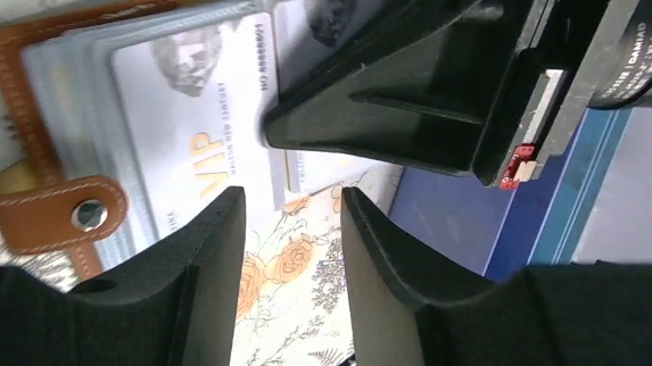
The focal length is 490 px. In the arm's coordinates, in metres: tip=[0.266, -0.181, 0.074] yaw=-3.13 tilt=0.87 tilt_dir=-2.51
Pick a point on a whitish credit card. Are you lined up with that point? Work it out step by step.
Whitish credit card: at (192, 118)
Spot straight below the gripper: (211, 145)
Error right in the image ≈ -0.006 m
Error up in the image ≈ 0.012 m
Image right, in the arm's axes = (cos(yaw), sin(yaw)) = (cos(-3.13), sin(-3.13)) = (-1.000, -0.012)
Image up, in the arm's axes = (-sin(yaw), cos(yaw)) = (0.012, -1.000)
Move = error right * image right + error up * image up = -0.006 * (-1.000, -0.012) + 0.012 * (0.012, -1.000) = (0.006, -0.012) m
Goal = tip + move = (0.266, -0.181) + (0.006, -0.012) = (0.272, -0.193) m
Length of the move = sqrt(0.006^2 + (-0.012)^2) = 0.013 m
Lined up (within 0.02 m)? 0.013 < 0.02, so yes
